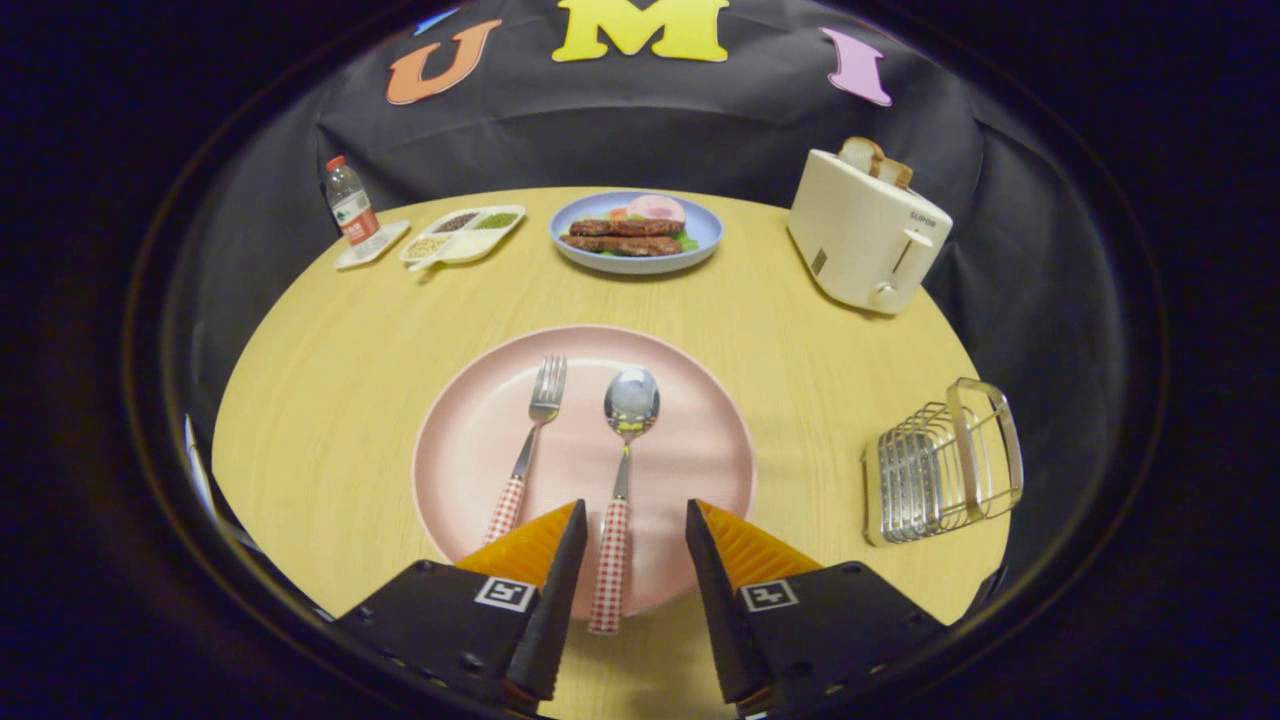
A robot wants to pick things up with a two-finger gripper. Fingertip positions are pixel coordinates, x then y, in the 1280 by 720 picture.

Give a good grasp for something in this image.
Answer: [[581, 539], [646, 544]]

